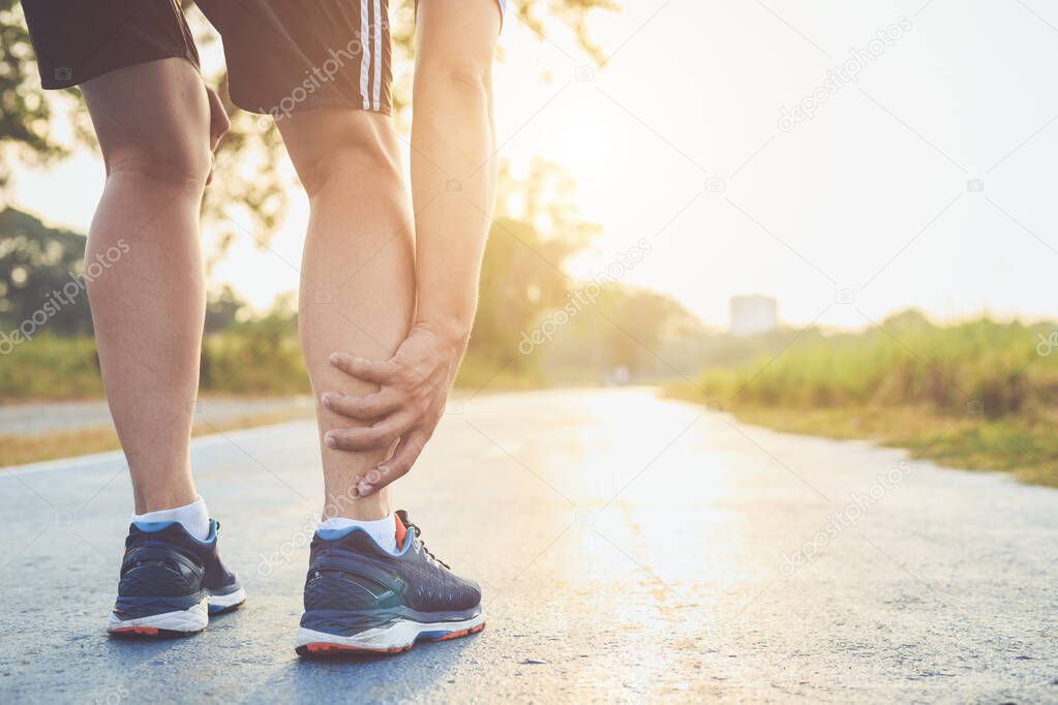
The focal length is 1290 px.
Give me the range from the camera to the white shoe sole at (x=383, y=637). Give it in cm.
About 127.8 cm.
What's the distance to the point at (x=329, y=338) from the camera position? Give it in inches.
51.6 in from the camera.
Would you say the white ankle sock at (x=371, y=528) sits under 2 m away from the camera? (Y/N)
Y
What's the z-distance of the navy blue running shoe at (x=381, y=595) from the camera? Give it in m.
About 1.296 m.
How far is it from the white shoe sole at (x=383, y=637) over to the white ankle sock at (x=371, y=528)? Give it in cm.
Estimated: 10.9 cm.
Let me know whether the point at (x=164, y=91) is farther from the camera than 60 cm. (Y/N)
Y
